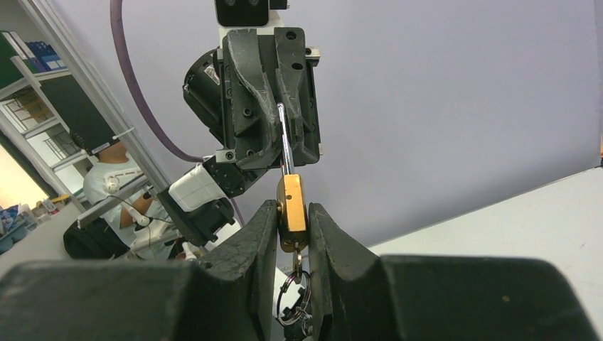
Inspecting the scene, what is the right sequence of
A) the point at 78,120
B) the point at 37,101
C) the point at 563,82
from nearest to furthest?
the point at 563,82 → the point at 78,120 → the point at 37,101

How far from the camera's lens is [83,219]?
0.854 metres

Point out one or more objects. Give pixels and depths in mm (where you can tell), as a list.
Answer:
- key ring (290, 294)
- steel shackle (284, 142): 145 mm

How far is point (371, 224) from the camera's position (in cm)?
85.9

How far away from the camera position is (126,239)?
57.74 inches

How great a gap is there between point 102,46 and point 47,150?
2349 mm

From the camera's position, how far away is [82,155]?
8.103 ft

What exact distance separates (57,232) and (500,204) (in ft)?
9.112

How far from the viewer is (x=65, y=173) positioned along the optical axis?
2.471 meters

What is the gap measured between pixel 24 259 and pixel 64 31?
2.112 meters

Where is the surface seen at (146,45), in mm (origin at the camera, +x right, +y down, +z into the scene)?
(-324, -266, 651)

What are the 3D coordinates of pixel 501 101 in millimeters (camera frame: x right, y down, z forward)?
(471, -160, 711)

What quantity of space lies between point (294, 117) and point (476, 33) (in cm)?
67.8

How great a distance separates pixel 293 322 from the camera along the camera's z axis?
0.546 metres

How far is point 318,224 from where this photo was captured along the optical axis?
11.1 centimetres

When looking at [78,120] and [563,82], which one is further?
[78,120]

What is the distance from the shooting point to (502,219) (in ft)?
2.381

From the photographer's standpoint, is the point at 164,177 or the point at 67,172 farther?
the point at 67,172
